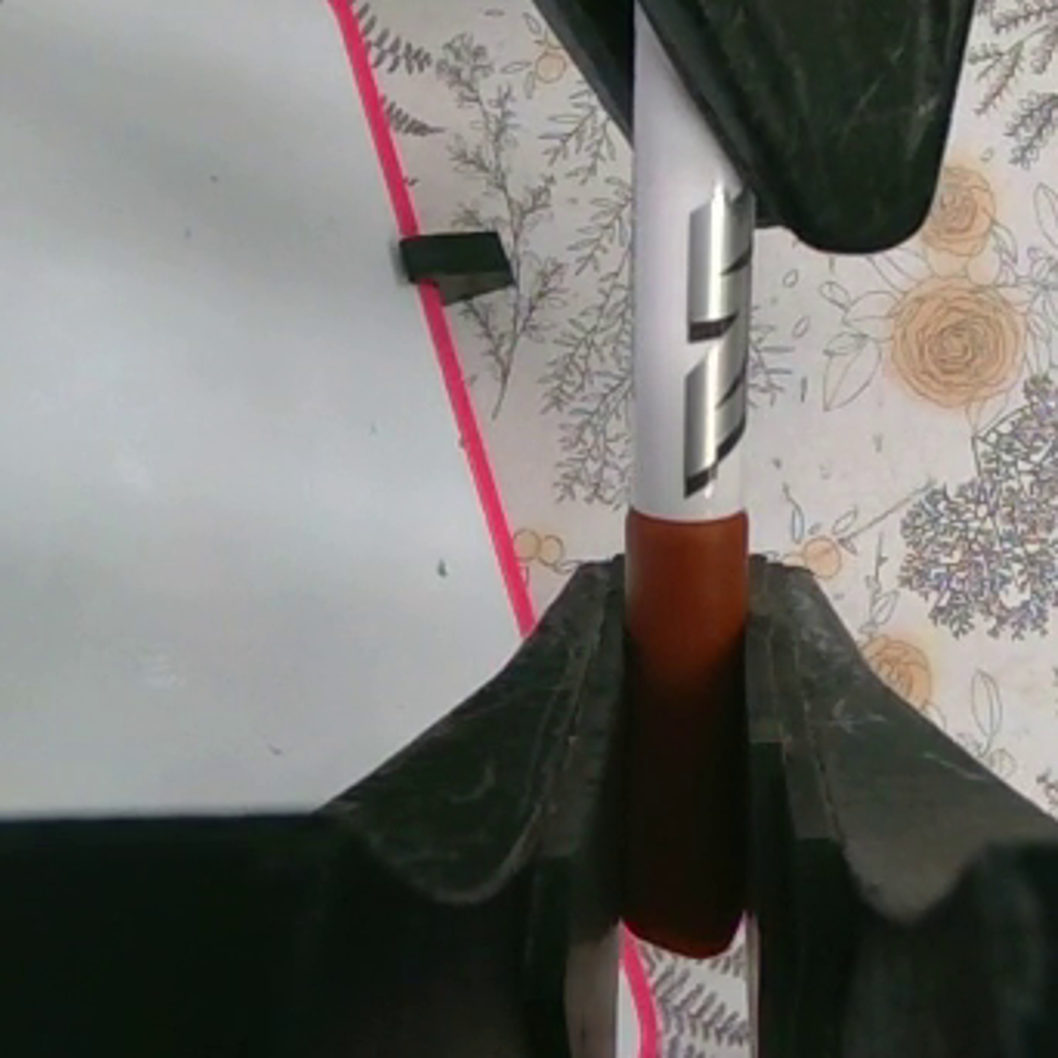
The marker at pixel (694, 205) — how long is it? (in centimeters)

Approx. 7.4 cm.

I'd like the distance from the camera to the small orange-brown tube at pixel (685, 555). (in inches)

Approx. 4.5 in.

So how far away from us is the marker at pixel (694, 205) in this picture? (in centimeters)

Approx. 10.7 cm.

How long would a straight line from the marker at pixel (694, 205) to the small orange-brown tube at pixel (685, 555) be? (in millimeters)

Approx. 29 mm.

